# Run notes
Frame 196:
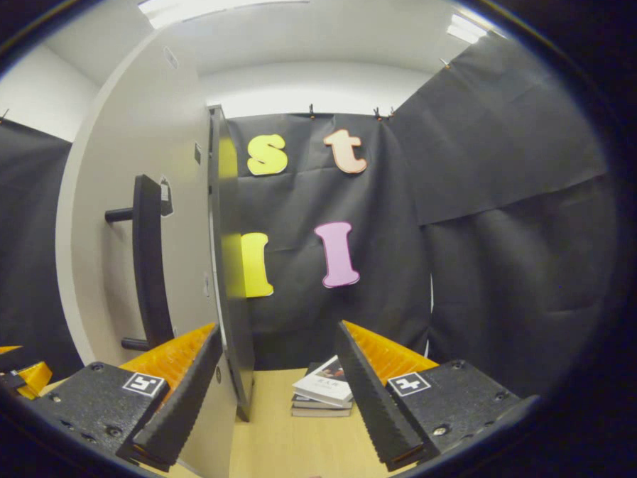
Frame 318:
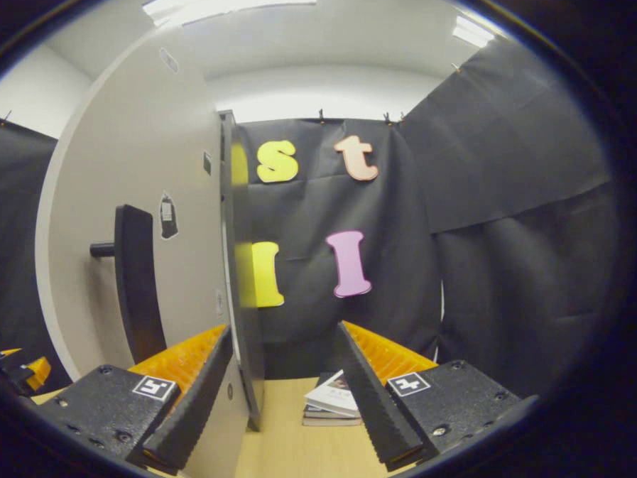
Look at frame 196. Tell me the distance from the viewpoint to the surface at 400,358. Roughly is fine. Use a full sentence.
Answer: From the lens, the surface at 400,358 is about 96 mm away.
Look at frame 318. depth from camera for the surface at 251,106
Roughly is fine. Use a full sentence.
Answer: The camera sees the surface at 251,106 at a depth of 976 mm.
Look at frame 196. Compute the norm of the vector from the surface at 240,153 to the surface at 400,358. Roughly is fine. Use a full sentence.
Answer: The segment joining the surface at 240,153 and the surface at 400,358 has a length of 1064 mm.
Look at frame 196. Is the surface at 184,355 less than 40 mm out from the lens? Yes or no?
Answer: No.
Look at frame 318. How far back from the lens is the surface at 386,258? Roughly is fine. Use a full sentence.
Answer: The camera is separated from the surface at 386,258 by 896 mm.
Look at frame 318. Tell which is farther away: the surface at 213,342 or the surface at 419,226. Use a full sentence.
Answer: Between the surface at 419,226 and the surface at 213,342, the one that lies farther from the camera is the surface at 419,226.
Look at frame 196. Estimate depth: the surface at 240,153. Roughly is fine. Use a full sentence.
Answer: The depth of the surface at 240,153 is 937 mm.
